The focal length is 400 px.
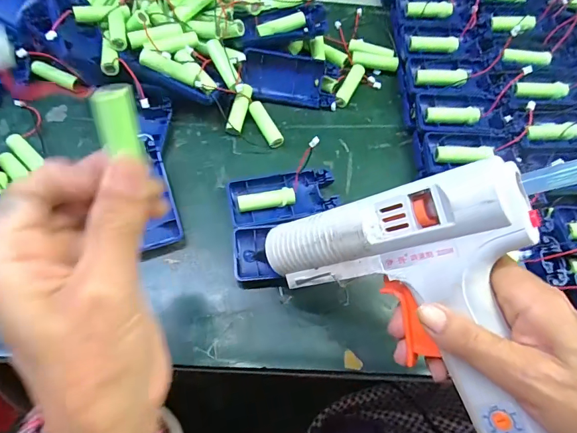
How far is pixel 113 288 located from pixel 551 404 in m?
0.20

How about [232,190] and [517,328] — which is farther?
[232,190]

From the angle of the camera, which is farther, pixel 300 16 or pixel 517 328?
pixel 300 16

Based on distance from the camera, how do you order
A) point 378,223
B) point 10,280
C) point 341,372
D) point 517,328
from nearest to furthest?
point 10,280, point 517,328, point 378,223, point 341,372

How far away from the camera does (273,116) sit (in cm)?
39.9

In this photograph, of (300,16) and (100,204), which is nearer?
(100,204)

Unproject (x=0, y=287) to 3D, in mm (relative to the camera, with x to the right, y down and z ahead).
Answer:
(-108, 26, 150)

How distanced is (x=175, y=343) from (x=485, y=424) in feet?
0.69

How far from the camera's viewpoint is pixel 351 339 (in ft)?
1.04

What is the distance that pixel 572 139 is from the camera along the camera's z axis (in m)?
0.38

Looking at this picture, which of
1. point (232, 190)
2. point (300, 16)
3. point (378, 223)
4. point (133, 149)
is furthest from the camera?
point (300, 16)

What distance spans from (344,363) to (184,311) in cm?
12.9

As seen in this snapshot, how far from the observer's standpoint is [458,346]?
210 mm

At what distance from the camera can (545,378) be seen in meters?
0.19

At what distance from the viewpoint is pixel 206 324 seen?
0.31 meters

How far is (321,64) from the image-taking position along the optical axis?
40.3 centimetres

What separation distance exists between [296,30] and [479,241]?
0.29m

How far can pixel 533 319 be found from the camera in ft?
0.67

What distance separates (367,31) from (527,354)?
1.277 feet

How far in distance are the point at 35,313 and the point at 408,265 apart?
188 mm

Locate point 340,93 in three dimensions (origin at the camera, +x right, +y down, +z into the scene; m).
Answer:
(0.052, -0.124, 0.405)

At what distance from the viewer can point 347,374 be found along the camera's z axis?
0.997ft

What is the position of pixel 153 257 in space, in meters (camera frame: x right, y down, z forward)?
(-0.111, 0.033, 0.330)
